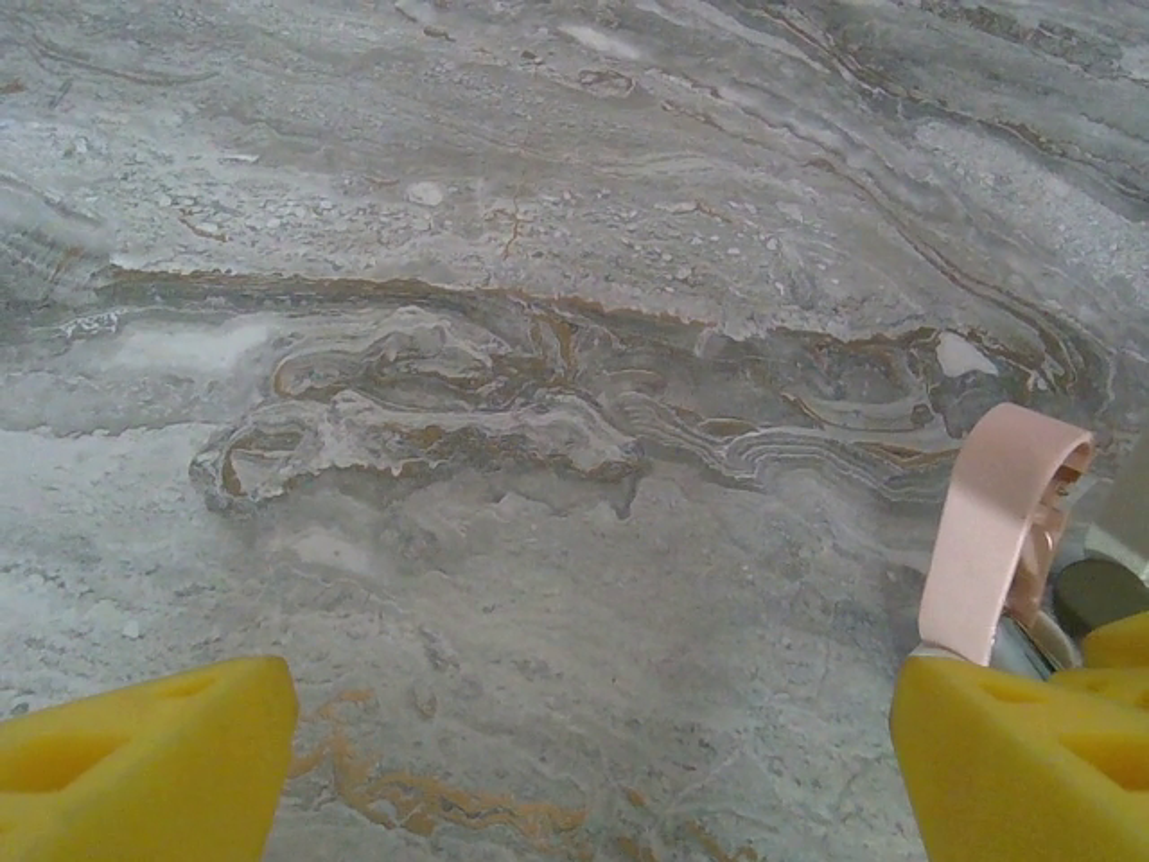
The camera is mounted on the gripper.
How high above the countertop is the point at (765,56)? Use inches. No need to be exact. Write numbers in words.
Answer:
zero inches
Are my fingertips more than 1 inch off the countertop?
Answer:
yep
